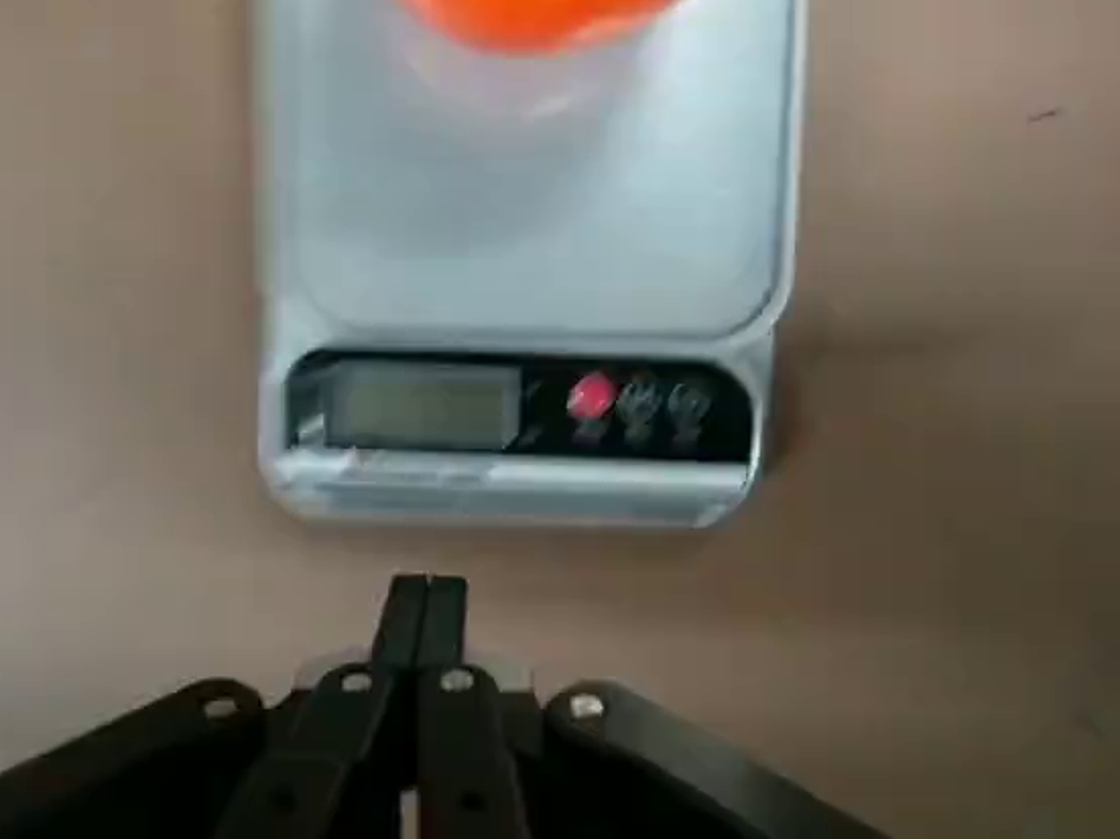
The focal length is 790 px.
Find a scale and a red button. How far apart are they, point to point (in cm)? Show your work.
Scale: pixel (531, 254), depth ≈ 21.6 cm
Red button: pixel (594, 393), depth ≈ 23.5 cm
Gap across the image ≈ 4.4 cm
Depth gap = 23.5 - 21.6 = 1.9 cm
Distance = sqrt(gap across the image^2 + depth gap^2) = sqrt(4.4^2 + 1.9^2) = 4.8 cm
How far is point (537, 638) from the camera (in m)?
0.26
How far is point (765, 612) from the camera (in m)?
0.26
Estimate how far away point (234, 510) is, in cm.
25.6
